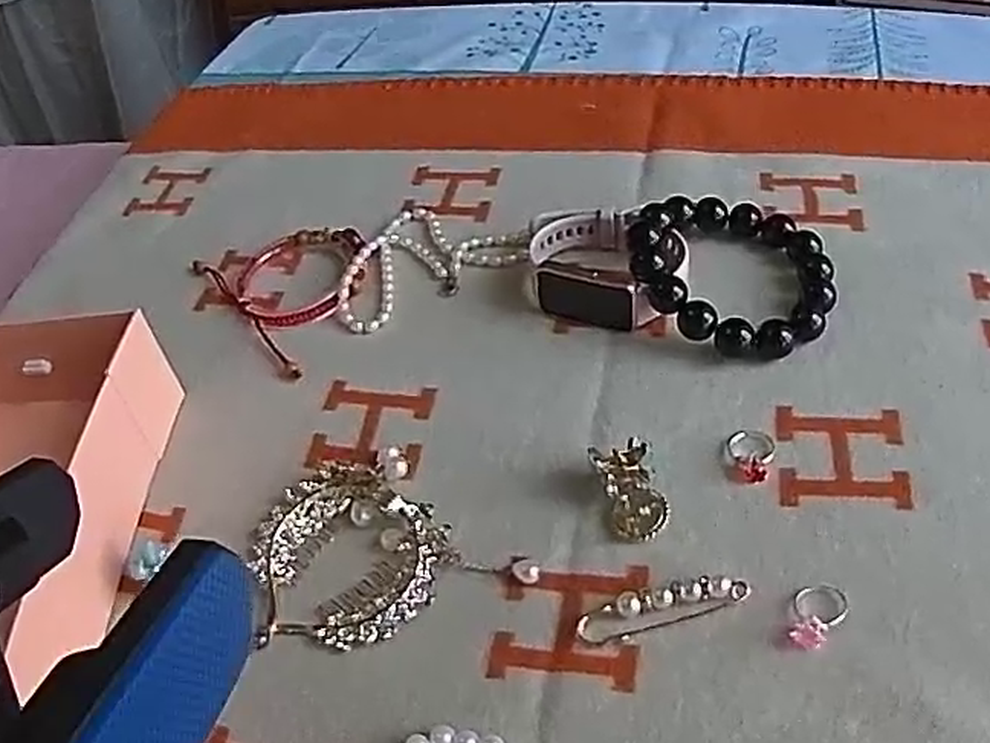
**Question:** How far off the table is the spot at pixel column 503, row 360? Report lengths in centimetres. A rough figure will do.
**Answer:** 0 centimetres

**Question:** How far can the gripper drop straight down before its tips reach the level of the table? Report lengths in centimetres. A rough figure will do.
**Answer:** 14 centimetres

